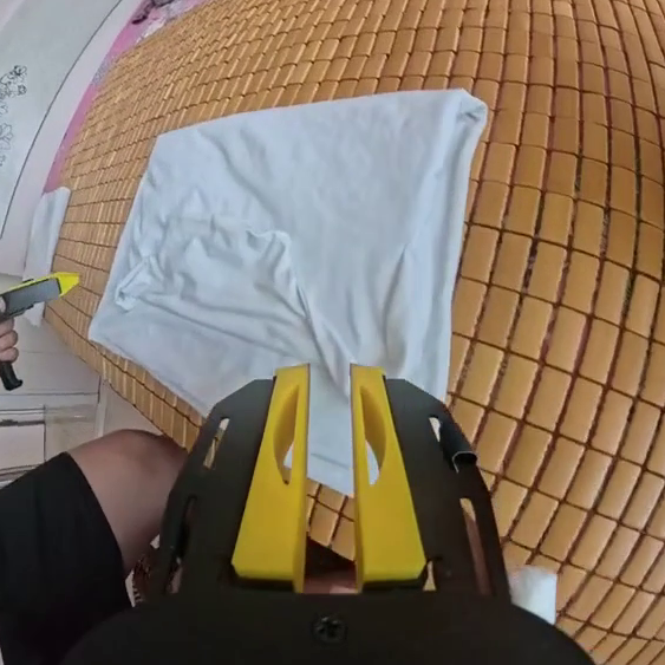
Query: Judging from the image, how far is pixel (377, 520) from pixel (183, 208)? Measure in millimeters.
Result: approx. 396mm
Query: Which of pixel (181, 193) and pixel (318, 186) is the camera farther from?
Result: pixel (181, 193)
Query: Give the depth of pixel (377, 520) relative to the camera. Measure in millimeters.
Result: approx. 63mm
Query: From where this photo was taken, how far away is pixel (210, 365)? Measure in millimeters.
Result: approx. 302mm
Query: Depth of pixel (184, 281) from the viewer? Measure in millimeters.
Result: approx. 336mm
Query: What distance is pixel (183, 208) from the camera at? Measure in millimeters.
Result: approx. 358mm
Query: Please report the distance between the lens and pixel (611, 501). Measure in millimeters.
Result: approx. 148mm
